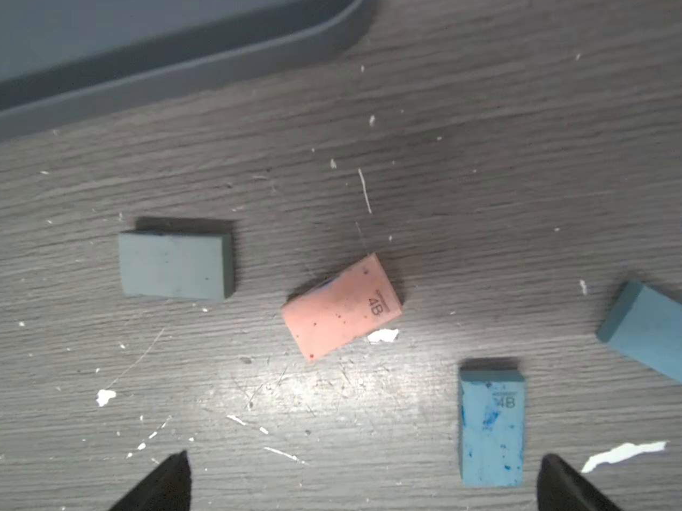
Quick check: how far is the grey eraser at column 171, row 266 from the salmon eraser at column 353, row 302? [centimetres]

8

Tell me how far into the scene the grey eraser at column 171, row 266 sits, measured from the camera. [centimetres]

15

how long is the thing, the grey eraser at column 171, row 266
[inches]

2

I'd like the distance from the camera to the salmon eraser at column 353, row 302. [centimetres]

14

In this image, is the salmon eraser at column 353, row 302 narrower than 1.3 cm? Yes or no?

No

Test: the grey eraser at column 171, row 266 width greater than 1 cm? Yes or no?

Yes

